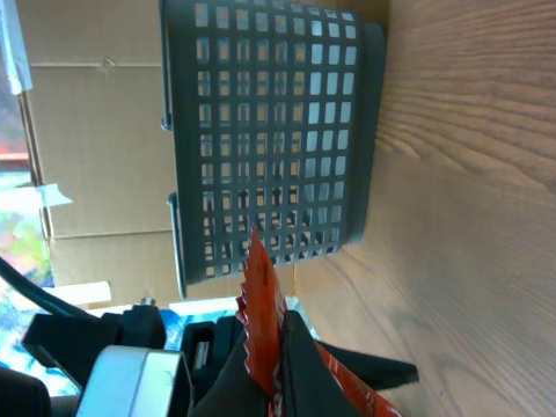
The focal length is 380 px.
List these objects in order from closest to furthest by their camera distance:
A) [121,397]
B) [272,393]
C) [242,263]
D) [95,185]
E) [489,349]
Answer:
[272,393]
[121,397]
[489,349]
[242,263]
[95,185]

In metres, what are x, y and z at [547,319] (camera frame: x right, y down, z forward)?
(0.199, 0.082, 0.281)

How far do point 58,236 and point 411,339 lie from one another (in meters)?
0.81

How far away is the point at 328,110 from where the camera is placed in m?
0.48

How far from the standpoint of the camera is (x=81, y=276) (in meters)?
0.91

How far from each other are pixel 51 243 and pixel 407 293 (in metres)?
0.81

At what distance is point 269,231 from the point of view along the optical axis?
52.3 centimetres

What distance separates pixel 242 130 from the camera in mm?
458

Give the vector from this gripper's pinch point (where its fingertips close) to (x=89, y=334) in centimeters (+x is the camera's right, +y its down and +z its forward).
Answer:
(-5.6, 0.5, 2.0)

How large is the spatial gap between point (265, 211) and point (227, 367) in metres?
0.44

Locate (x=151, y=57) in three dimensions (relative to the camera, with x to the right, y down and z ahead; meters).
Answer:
(-0.280, -0.333, 0.816)

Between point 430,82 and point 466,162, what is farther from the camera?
point 430,82

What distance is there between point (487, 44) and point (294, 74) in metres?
0.21

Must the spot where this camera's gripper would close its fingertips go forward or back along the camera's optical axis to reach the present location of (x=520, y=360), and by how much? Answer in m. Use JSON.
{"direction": "forward", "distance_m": 0.212}

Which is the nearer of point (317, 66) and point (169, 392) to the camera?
point (169, 392)

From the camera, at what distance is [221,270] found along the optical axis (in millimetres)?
530

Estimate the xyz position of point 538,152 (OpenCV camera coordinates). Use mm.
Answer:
(192, -42, 279)

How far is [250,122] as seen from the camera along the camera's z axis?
45.8cm

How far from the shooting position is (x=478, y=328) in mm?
351

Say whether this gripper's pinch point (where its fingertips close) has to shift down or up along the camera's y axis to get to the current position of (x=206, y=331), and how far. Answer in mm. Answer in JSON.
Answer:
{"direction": "down", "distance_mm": 25}

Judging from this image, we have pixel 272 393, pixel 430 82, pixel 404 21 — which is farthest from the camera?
pixel 404 21

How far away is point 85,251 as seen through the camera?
2.946ft

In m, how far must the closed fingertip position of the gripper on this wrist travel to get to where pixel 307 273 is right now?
0.82

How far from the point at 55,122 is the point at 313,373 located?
3.038 ft

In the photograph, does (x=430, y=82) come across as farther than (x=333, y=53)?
No

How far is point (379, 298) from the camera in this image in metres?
0.55

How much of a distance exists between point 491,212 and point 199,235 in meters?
0.33
